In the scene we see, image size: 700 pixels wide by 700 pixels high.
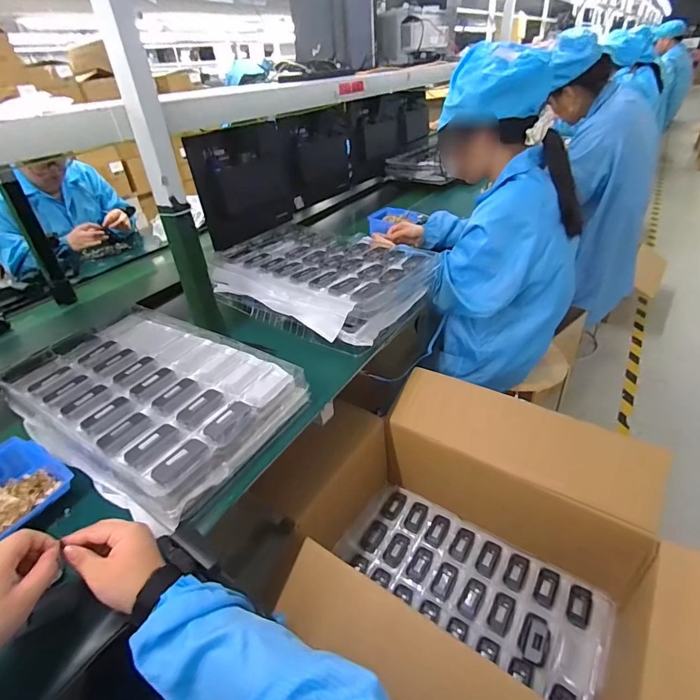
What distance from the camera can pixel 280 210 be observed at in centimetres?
139.6

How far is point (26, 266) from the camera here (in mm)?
1370

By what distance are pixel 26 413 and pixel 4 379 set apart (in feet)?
0.333

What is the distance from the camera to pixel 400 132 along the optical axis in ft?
6.167

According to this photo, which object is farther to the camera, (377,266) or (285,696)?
(377,266)

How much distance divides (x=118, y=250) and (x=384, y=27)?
4.328 ft

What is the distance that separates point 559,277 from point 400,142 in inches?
50.60

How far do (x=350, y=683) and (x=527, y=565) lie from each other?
64.0 cm

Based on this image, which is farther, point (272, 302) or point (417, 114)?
point (417, 114)

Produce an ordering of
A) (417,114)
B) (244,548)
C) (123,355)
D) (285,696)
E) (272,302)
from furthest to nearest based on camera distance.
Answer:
(417,114) > (244,548) > (272,302) > (123,355) > (285,696)

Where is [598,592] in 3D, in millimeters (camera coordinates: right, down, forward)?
(483, 474, 803)

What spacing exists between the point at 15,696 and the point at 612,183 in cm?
190.2

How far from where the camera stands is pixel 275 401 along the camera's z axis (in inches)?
26.11

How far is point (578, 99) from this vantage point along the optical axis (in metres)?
1.456

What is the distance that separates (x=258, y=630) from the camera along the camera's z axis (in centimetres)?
41.1

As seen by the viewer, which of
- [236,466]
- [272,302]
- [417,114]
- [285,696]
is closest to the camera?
[285,696]

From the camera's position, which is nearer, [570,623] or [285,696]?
[285,696]

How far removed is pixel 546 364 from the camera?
1217 millimetres

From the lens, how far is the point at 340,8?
1.439 meters

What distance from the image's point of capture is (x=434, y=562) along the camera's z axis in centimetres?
88.5

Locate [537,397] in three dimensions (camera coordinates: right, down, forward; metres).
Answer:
(0.756, 0.193, 1.661)

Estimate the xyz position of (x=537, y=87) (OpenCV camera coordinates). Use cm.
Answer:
(37.9, -53.2, 83.0)

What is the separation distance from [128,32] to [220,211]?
604mm
